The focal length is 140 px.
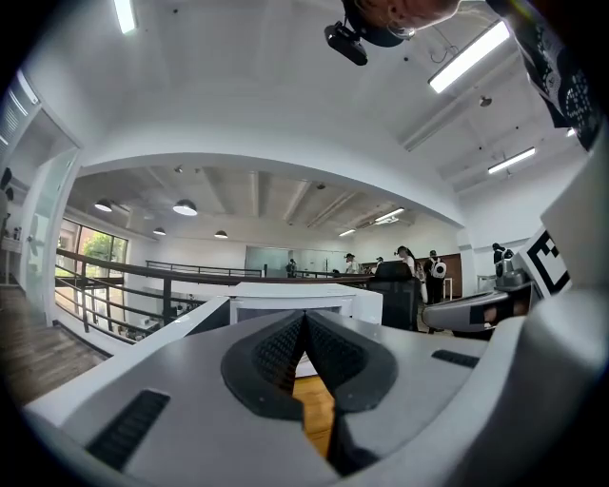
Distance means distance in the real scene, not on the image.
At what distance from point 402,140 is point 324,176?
2421 mm

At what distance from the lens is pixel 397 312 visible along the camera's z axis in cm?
106.4

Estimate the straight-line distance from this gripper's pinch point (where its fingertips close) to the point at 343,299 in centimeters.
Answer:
29.7

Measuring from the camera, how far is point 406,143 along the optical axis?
2.098 m

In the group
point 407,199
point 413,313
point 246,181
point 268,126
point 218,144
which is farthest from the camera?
point 246,181

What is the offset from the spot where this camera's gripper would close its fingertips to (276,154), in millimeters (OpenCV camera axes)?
(-293, -939, 1212)

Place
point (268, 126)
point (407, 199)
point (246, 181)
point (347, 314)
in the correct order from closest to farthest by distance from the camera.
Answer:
1. point (347, 314)
2. point (268, 126)
3. point (407, 199)
4. point (246, 181)

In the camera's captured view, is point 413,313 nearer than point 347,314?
No

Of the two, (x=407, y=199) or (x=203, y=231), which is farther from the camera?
(x=203, y=231)

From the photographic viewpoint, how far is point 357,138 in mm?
1791

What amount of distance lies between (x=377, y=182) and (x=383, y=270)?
3.861ft

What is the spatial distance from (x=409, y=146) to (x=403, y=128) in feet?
1.227

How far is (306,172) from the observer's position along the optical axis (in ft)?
4.839

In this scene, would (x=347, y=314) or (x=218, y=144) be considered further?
(x=218, y=144)

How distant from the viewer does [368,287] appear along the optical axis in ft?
4.081

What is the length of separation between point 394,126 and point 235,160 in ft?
9.396

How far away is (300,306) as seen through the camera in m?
0.333

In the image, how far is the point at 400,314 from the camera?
105.0 centimetres

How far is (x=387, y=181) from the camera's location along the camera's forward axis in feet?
5.840

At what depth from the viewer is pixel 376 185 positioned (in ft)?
5.476

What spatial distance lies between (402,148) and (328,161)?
196.0cm

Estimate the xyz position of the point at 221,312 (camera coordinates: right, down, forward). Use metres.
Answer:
(-0.153, 0.132, 0.227)

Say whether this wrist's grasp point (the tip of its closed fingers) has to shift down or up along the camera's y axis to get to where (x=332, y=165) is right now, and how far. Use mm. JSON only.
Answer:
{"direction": "up", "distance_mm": 910}

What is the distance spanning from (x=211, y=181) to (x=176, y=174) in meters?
1.066

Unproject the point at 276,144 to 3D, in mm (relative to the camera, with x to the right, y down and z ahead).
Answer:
(-299, -1042, 1352)

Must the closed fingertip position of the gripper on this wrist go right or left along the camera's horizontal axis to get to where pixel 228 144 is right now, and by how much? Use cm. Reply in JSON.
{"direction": "left", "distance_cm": 77.2}

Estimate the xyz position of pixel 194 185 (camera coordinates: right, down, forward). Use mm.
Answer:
(-3308, -1694, 3544)
